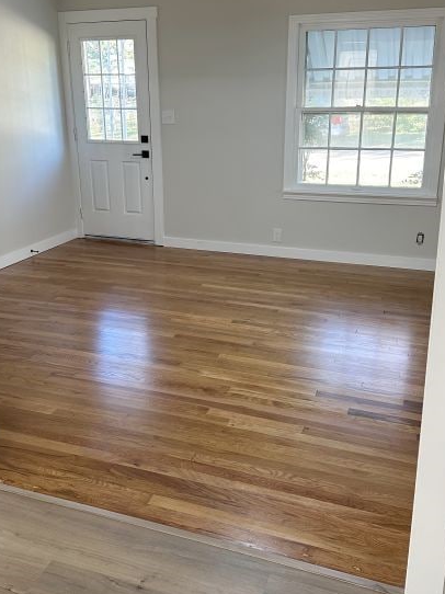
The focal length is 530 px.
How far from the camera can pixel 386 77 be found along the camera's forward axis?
443 cm

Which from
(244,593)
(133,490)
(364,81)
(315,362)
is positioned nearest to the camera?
(244,593)

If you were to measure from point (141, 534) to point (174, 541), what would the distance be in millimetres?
124

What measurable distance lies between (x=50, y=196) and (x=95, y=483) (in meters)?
3.88

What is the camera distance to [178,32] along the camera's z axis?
4.81m

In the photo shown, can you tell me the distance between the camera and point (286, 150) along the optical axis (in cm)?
482

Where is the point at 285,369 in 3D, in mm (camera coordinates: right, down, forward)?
(358, 408, 3099)

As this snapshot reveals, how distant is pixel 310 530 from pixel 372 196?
3401 millimetres

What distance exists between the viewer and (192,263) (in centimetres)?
501

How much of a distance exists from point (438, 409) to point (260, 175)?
387 centimetres

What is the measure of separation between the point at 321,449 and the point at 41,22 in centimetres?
468

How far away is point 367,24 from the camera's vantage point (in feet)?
14.2

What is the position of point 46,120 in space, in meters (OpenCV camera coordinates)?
(-1.76, -1.77, 5.19)

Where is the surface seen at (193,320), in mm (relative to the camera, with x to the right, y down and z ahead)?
(-204, 159, 3768)

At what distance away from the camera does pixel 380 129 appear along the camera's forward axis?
4578mm

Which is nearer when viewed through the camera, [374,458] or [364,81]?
[374,458]

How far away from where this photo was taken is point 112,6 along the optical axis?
492 centimetres

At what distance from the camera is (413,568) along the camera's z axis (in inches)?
62.3

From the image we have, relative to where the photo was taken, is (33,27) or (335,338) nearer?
(335,338)

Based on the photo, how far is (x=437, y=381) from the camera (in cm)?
138

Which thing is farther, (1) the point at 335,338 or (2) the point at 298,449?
(1) the point at 335,338

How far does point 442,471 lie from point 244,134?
13.1 ft

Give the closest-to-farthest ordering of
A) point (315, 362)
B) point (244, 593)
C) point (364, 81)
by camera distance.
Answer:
point (244, 593) < point (315, 362) < point (364, 81)
